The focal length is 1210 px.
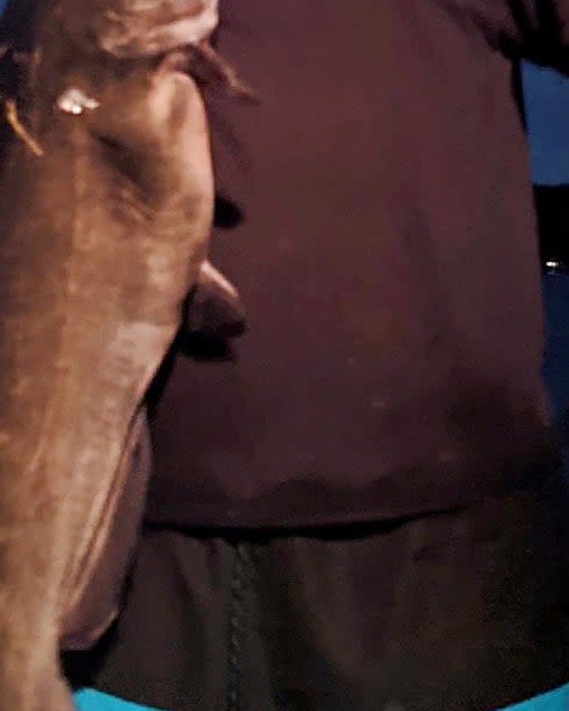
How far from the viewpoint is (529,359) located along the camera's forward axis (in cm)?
215

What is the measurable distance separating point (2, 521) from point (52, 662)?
0.25m

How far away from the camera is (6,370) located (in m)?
2.07

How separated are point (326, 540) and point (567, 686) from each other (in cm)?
51

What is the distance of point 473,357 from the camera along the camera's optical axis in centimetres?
209

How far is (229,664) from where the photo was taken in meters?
2.19

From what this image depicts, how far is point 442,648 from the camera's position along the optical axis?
212cm

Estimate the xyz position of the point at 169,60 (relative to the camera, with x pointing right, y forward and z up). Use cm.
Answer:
(-20, 202, 50)

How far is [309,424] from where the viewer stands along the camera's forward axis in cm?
208

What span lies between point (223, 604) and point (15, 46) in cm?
107

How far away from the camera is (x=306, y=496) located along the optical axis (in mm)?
2082

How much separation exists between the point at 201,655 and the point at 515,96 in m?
1.16

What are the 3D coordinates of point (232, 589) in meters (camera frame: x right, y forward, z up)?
(-0.09, 2.19, -0.41)

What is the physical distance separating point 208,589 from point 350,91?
2.99 feet

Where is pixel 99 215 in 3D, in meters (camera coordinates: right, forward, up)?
(-0.31, 2.02, 0.24)

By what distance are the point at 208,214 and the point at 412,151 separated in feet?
1.21

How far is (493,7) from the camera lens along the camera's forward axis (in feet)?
6.99

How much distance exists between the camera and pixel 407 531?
2.12 m
